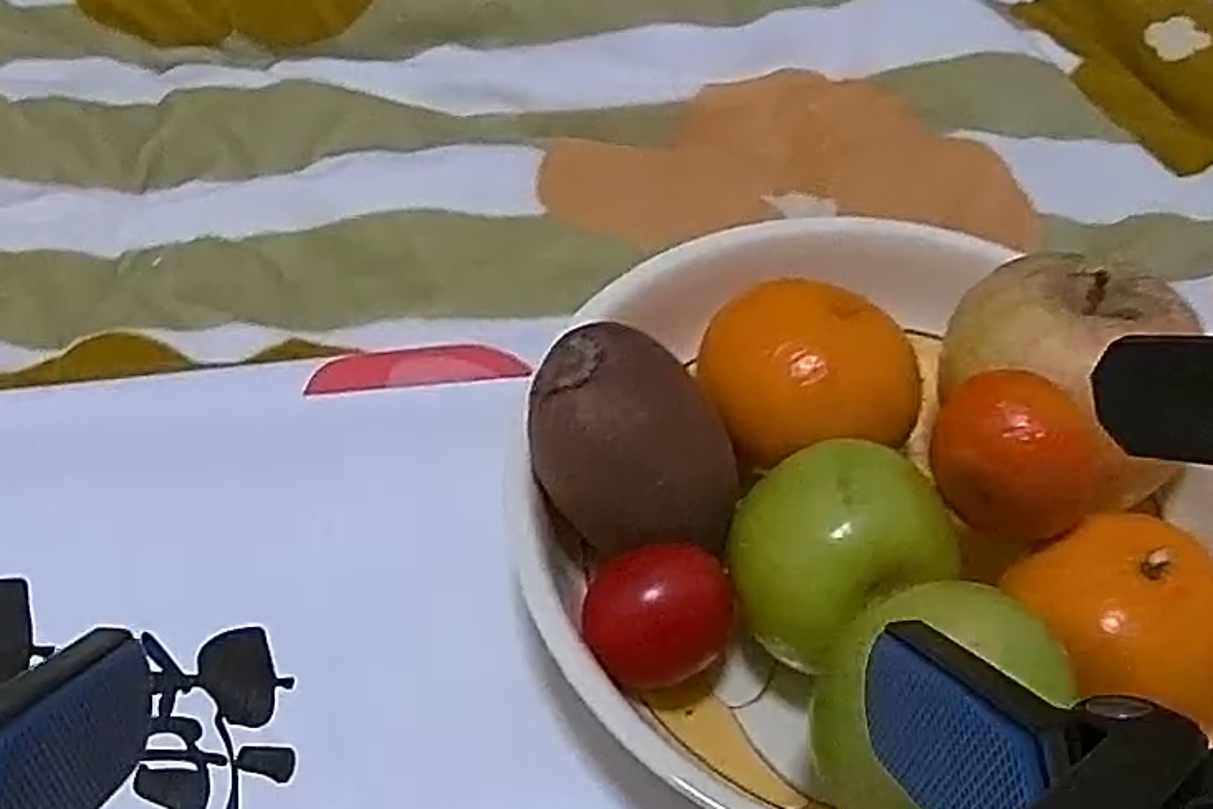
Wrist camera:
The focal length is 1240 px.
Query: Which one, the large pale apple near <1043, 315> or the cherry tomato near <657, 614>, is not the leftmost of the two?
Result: The large pale apple.
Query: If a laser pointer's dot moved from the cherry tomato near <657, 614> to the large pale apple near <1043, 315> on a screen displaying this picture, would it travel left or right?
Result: Right.
